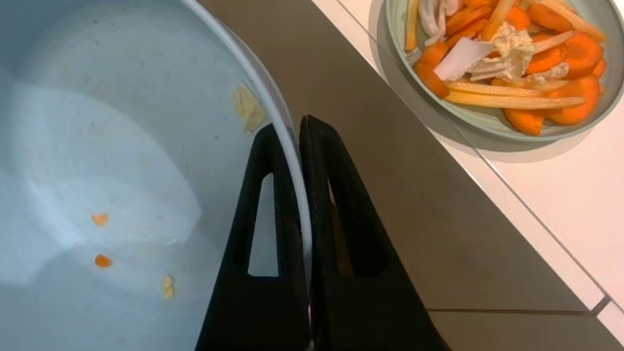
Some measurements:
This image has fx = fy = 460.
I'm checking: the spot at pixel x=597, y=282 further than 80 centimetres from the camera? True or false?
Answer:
False.
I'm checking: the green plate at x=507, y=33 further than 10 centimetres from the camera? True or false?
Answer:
True.
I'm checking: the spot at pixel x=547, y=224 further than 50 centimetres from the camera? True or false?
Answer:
False.
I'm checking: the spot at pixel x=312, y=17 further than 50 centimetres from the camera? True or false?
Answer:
False.
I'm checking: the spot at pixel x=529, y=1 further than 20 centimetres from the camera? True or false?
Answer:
True.
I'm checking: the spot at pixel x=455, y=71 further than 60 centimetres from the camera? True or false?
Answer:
False.
